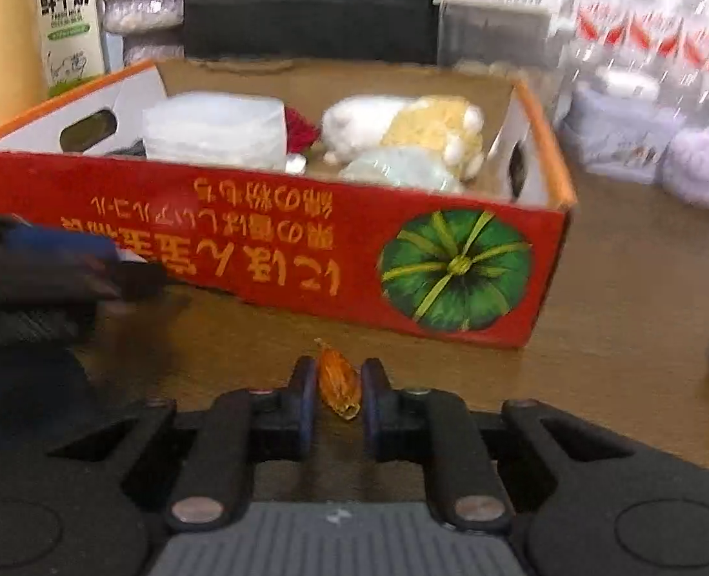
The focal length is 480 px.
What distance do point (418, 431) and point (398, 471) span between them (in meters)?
0.069

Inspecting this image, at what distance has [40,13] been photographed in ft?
1.229

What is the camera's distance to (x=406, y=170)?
0.211 m

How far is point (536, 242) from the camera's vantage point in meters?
0.160

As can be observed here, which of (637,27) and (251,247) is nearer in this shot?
(251,247)

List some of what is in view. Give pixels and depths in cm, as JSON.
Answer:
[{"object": "red cardboard box", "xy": [279, 247], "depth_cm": 18.8}, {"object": "small orange wrapped candy", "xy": [338, 382], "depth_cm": 14.8}, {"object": "brown table", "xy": [633, 337], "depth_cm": 20.3}]

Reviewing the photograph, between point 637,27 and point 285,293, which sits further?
point 637,27

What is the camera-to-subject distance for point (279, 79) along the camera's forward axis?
358 mm

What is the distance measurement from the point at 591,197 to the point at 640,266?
0.301ft

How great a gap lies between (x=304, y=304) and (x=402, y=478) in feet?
0.284

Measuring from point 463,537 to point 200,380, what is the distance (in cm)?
14.5

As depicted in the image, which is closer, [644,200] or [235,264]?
[235,264]

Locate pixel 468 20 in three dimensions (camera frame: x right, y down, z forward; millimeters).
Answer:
(93, -213, 335)

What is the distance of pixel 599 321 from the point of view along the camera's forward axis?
0.699 feet

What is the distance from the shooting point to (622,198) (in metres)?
0.326

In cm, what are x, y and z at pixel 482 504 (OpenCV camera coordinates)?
(1.7, 3.0, 5.9)

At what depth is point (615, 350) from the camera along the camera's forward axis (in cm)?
19.6

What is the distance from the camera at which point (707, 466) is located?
142 mm
